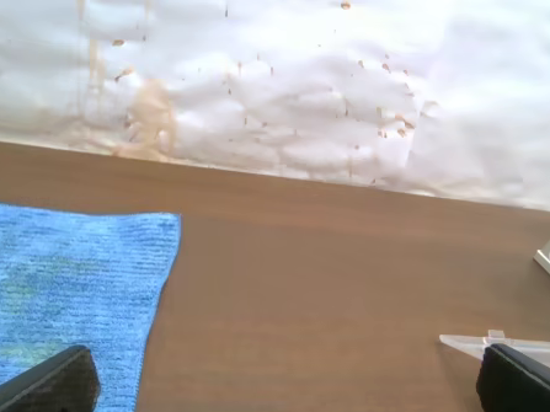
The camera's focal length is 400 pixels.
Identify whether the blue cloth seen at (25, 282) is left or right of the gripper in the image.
left
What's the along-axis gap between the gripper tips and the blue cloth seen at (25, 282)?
196mm
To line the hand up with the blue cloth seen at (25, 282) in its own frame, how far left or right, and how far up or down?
230mm to the left; 123mm down
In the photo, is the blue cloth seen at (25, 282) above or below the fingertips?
above
